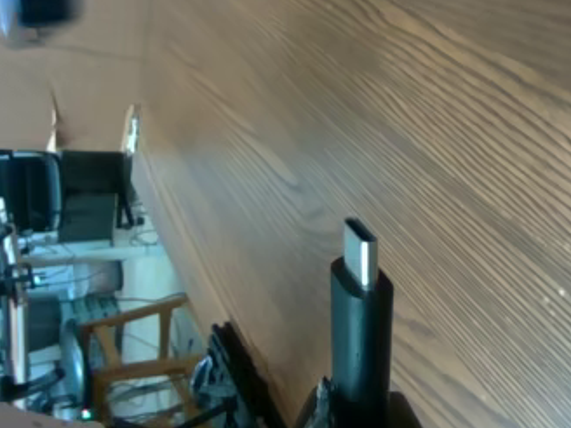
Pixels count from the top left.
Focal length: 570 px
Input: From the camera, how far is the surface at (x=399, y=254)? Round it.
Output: 36 cm
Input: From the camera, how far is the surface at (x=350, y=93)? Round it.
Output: 41 cm
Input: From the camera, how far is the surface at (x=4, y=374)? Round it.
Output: 250 cm
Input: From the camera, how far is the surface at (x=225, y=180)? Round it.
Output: 61 cm
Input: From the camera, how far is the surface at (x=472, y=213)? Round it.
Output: 31 cm
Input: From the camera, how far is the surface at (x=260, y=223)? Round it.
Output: 54 cm
